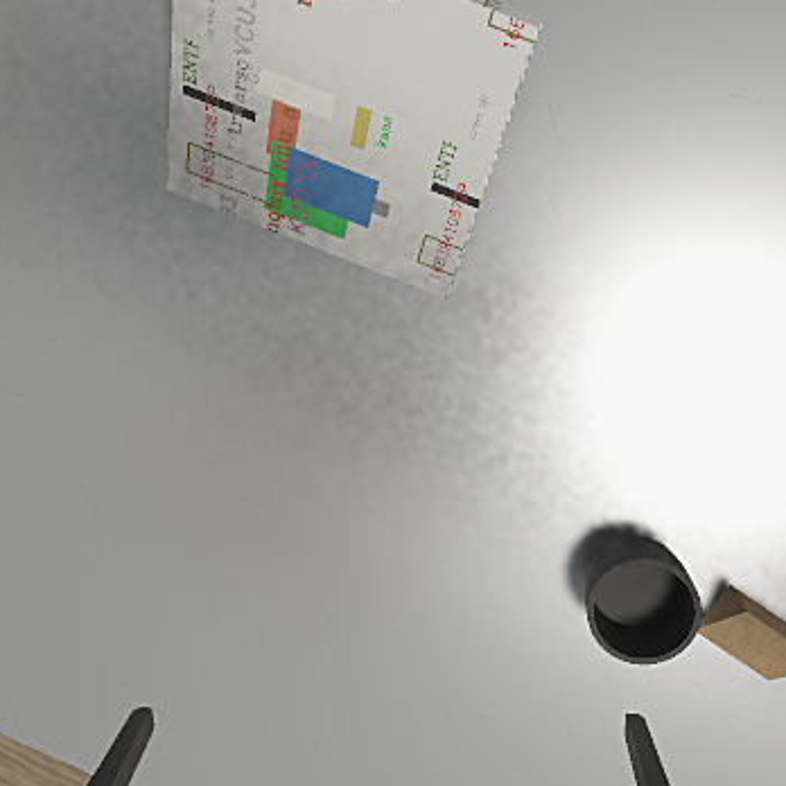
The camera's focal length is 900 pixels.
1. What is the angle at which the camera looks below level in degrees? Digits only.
77
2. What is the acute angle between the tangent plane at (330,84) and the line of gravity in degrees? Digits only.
56
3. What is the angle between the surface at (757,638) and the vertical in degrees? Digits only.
44
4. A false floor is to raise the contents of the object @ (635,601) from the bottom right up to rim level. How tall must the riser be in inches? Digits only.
1.5
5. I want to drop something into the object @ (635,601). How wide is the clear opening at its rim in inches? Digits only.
2.1
